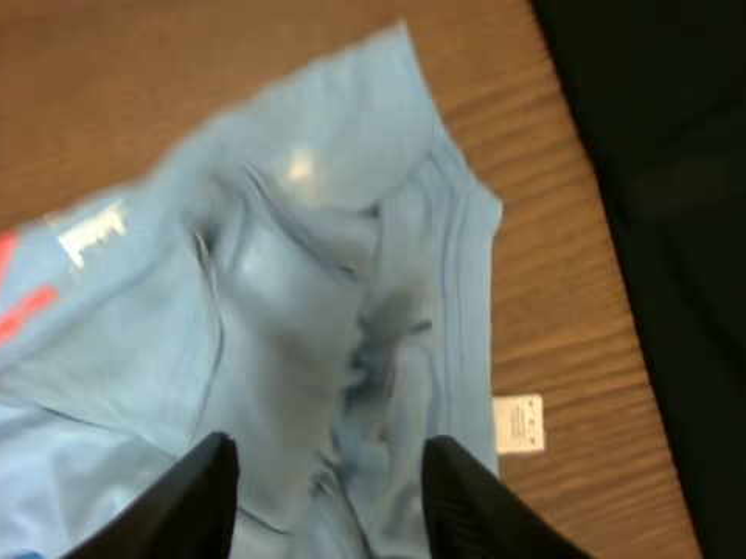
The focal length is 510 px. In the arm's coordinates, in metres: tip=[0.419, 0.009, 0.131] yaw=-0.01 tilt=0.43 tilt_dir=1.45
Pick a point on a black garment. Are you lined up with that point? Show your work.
Black garment: pixel (697, 75)
Going straight down, the gripper lands at: (314, 352)
Error right in the image ≈ 0.171 m
Error up in the image ≈ 0.127 m
Image right, in the arm's axes = (cos(yaw), sin(yaw)) = (cos(-0.01), sin(-0.01)) = (1.000, -0.010)
Image up, in the arm's axes = (-sin(yaw), cos(yaw)) = (0.010, 1.000)
Move = error right * image right + error up * image up = 0.171 * (1.000, -0.010) + 0.127 * (0.010, 1.000) = (0.172, 0.125) m
Target = tip + move = (0.419, 0.009) + (0.172, 0.125) = (0.591, 0.134) m
Length of the move = sqrt(0.172^2 + 0.125^2) = 0.213 m
Lined up (within 0.02 m)? 0.213 >= 0.02, so no
